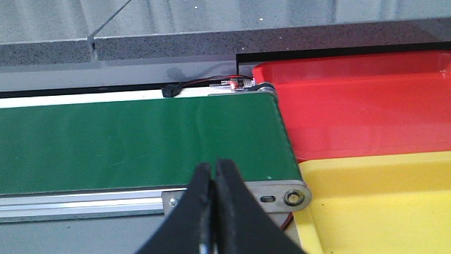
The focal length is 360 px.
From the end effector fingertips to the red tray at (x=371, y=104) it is 43.8 centimetres.
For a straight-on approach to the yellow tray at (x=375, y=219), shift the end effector 14.0 centimetres right and 14.5 centimetres down.
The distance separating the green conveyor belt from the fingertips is 23.7 centimetres.
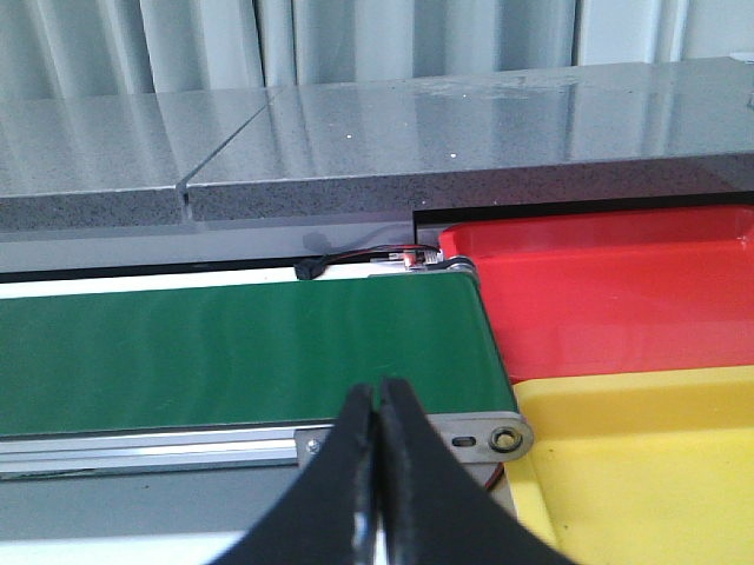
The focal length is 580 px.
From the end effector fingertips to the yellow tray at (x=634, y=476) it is 25.4 centimetres.
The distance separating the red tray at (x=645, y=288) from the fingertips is 44.7 centimetres.
